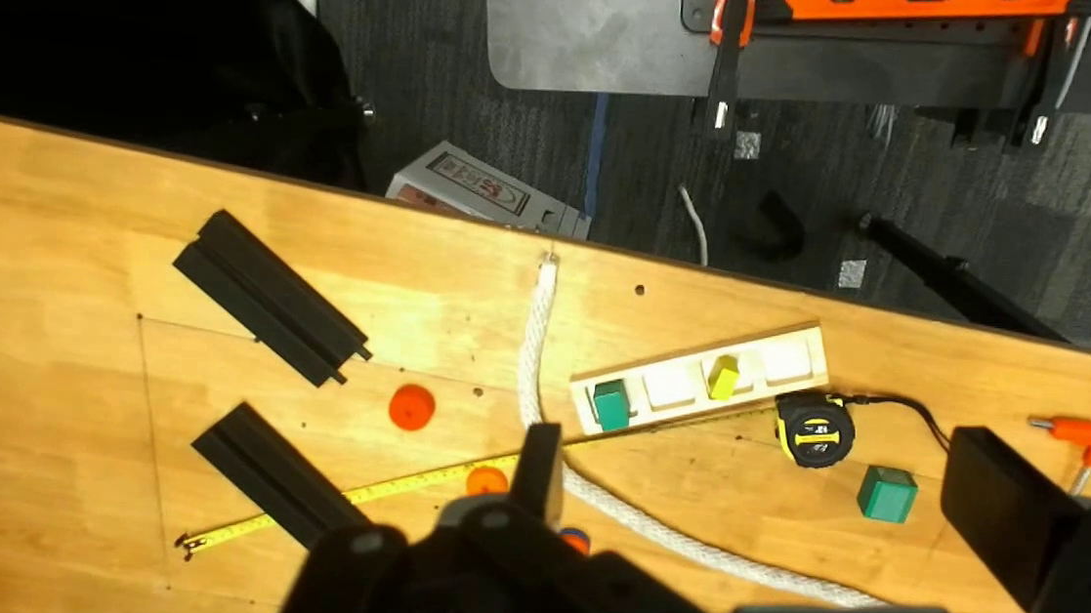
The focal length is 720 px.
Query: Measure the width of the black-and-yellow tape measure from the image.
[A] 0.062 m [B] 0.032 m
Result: A
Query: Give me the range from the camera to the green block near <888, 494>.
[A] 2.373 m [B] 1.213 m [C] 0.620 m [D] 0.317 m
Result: C
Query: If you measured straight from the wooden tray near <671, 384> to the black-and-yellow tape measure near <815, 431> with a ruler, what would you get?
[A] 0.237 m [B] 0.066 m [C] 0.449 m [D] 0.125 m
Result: D
